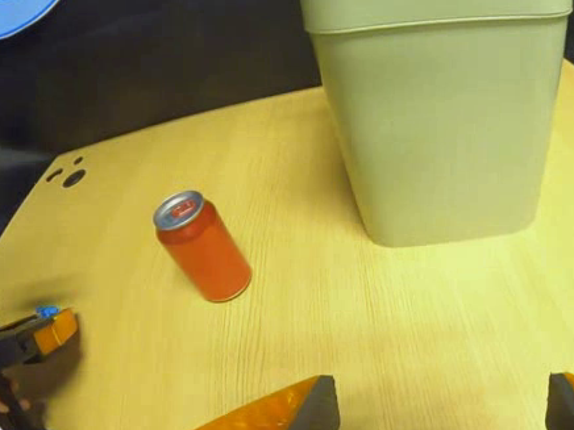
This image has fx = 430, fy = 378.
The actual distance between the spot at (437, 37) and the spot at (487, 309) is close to 25.9 cm.
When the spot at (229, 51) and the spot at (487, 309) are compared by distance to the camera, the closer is the spot at (487, 309).
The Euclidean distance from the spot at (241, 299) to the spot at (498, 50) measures 35.1 cm.
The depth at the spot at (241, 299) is 43.4 cm.
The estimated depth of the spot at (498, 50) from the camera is 25.0 cm.
